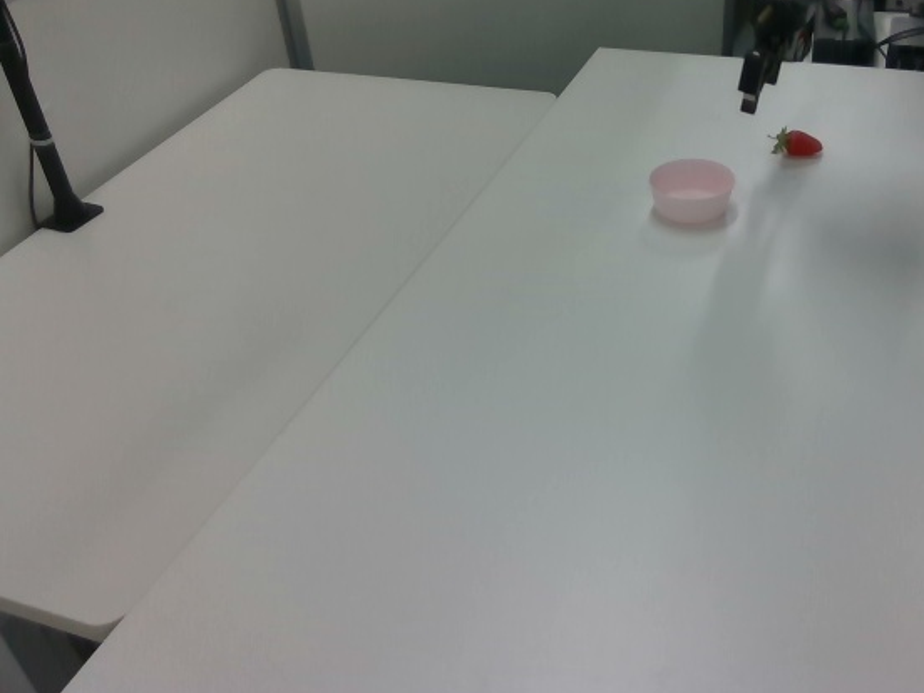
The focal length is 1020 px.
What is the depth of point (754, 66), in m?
1.34
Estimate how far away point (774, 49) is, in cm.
136.7
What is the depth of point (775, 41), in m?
1.36
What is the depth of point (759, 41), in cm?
135.2
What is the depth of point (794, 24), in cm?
132.9
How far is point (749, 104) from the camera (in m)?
1.41
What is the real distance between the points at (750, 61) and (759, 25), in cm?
4.6
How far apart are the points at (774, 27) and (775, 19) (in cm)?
1.2
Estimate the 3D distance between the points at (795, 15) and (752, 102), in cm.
13.0
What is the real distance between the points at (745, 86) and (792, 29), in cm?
9.3
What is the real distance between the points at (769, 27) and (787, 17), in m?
0.03
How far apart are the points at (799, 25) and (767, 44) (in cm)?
4.6
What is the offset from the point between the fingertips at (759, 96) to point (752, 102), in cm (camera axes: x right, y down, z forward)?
-2.0, 2.0, -5.0
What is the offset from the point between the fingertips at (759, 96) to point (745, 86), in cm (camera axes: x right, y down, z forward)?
-3.5, 0.4, -7.8
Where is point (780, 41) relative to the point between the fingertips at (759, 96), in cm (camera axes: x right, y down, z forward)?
1.5, -6.0, -6.6
